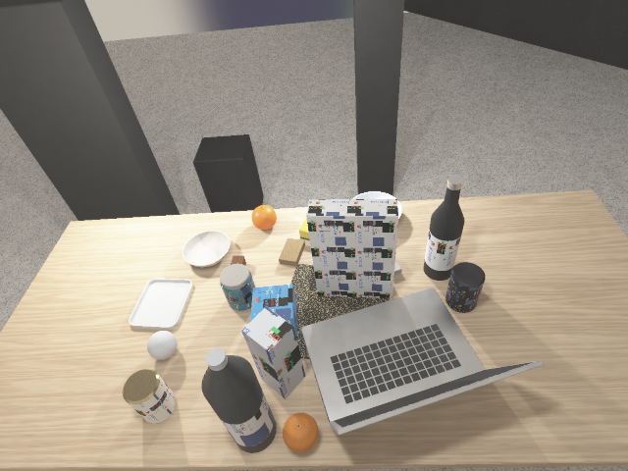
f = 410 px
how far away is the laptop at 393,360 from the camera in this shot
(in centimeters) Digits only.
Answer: 90.0
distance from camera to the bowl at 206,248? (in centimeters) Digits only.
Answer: 121.4
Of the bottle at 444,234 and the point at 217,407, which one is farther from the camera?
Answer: bottle at 444,234
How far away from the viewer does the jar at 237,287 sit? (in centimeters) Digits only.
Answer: 97.9
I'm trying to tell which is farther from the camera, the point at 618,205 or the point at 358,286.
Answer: point at 618,205
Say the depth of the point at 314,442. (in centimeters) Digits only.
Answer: 77.3
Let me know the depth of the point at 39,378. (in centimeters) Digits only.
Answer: 96.7
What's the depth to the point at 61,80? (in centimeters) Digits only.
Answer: 149.2
